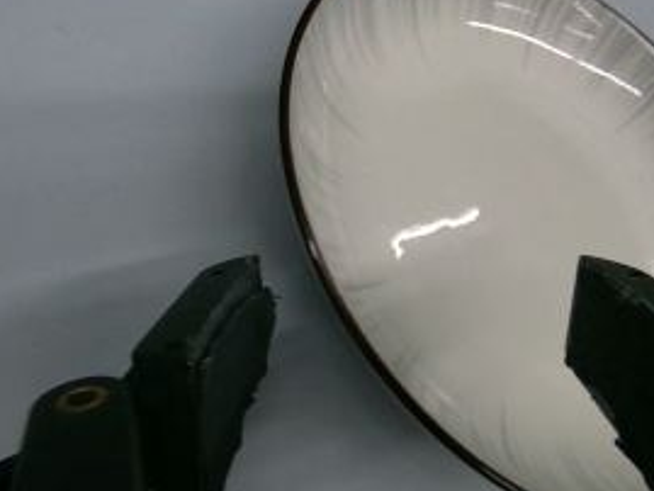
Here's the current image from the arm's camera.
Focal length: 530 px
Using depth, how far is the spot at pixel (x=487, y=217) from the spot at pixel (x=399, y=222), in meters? 0.036 metres
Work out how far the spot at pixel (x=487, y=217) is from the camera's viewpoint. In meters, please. 0.174 metres
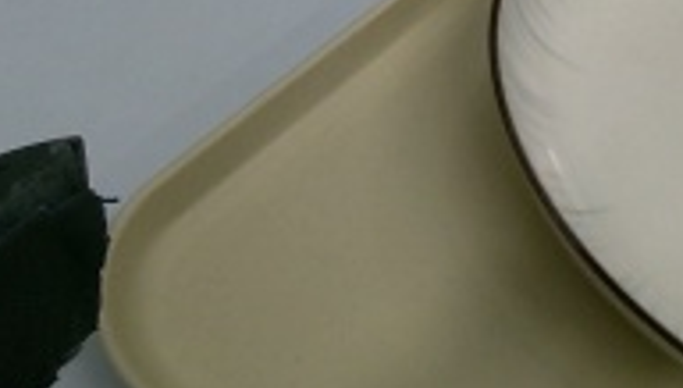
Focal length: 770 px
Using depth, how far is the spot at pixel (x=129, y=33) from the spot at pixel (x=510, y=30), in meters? 0.112 metres
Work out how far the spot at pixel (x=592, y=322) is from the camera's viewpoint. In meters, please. 0.187 metres
